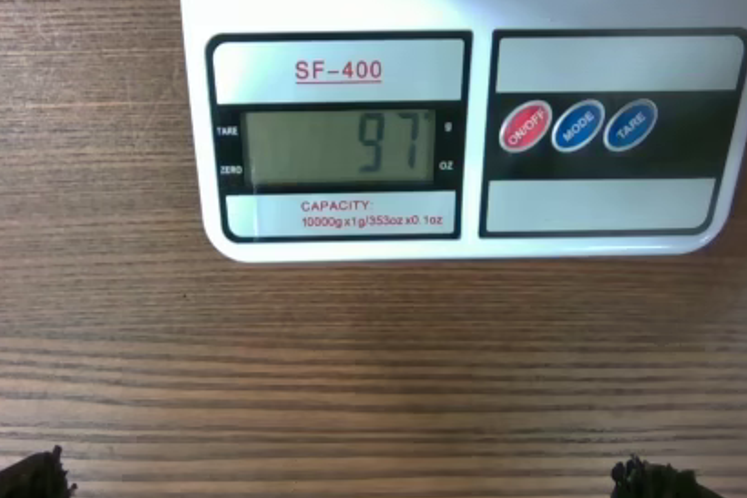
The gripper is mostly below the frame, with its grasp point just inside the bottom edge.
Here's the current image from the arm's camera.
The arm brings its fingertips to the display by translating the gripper 0.1 inches left, 1.4 inches up and 3.5 inches forward.
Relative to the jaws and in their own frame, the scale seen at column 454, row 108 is 1.0 inches right, 1.8 inches up and 3.6 inches forward.
